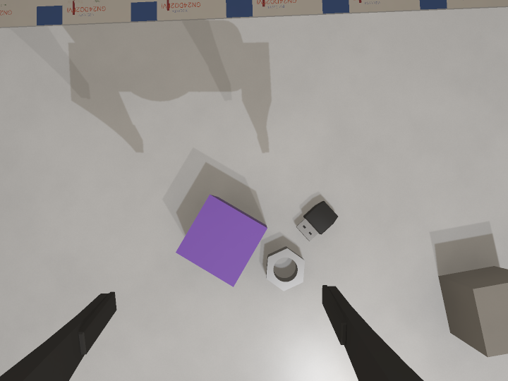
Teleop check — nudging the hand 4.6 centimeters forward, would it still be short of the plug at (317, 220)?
Yes
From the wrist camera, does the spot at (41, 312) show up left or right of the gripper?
left
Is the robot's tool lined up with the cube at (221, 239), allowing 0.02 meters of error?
Yes
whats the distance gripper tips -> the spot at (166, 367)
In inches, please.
6.2 inches from the fingertips.
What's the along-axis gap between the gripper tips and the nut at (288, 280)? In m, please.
The nut at (288, 280) is 0.105 meters ahead.
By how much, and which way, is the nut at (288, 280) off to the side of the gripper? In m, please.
0.041 meters to the right to line up with the nut at (288, 280).
